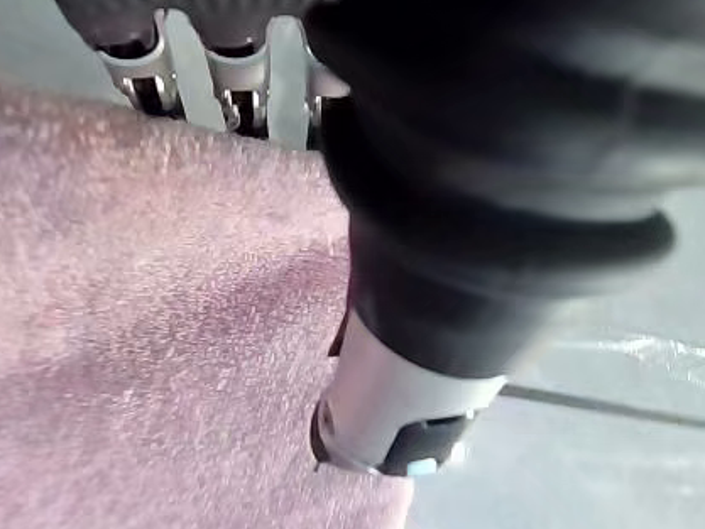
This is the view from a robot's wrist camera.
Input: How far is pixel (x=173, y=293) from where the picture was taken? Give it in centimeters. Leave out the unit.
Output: 15.6
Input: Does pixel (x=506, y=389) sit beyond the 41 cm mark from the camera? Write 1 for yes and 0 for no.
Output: 0
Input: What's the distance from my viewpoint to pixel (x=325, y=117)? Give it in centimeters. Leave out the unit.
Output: 8.8
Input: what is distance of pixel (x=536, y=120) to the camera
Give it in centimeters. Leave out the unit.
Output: 6.2
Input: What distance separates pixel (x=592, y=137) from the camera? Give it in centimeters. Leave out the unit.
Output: 6.4
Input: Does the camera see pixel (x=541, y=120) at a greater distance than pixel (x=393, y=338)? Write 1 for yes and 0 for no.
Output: 0
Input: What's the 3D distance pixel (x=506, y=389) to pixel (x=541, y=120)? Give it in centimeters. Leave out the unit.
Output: 21.6
